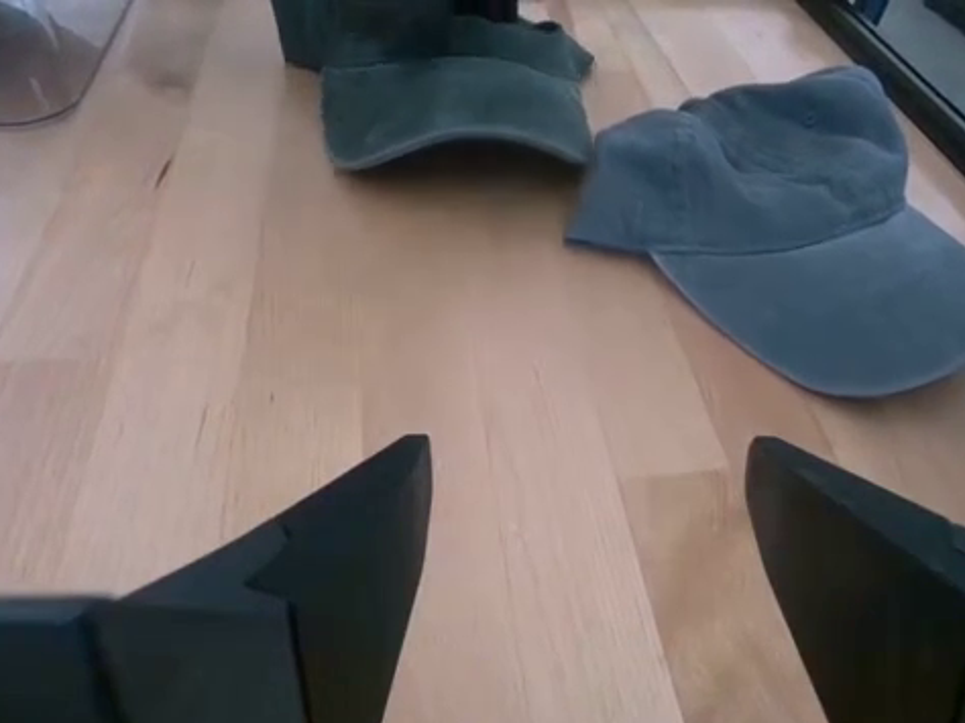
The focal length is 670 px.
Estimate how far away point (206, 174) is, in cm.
33.4
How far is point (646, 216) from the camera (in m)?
0.326
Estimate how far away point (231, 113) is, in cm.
37.1
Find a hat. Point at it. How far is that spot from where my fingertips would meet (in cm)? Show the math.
Where the fingertips would meet: at (594, 483), depth ≈ 10.9 cm
Hat: at (436, 74), depth ≈ 33.7 cm
Forward = object depth - fingertip depth = 33.7 - 10.9 = 22.8 cm
Right of the fingertips ≈ -5.8 cm
Down from the fingertips ≈ -16.9 cm
Total distance = √(forward² + right² + down²) = √(22.8² + (-5.8)² + (-16.9)²) = 29.0 cm
